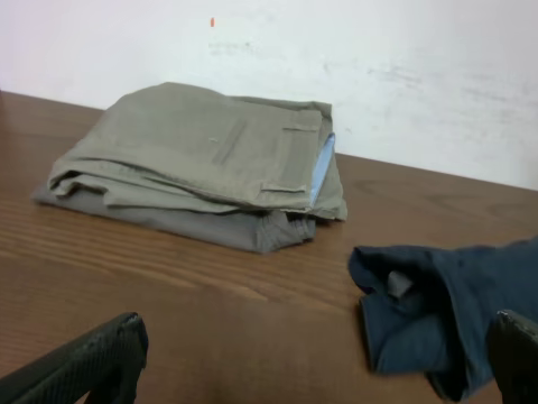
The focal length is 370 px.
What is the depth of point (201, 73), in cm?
56.7
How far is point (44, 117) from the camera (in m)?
0.55
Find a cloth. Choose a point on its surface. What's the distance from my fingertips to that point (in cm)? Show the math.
Where the fingertips would meet: pixel (315, 331), depth ≈ 9.5 cm
Cloth: pixel (262, 231), depth ≈ 37.1 cm
Ahead = object depth - fingertip depth = 37.1 - 9.5 = 27.6 cm
Right of the fingertips ≈ -5.6 cm
Down from the fingertips ≈ -0.4 cm
Total distance = √(ahead² + right² + down²) = √(27.6² + (-5.6)² + (-0.4)²) = 28.2 cm
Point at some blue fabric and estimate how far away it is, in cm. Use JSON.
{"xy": [327, 150], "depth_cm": 49.3}
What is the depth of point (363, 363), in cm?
28.4
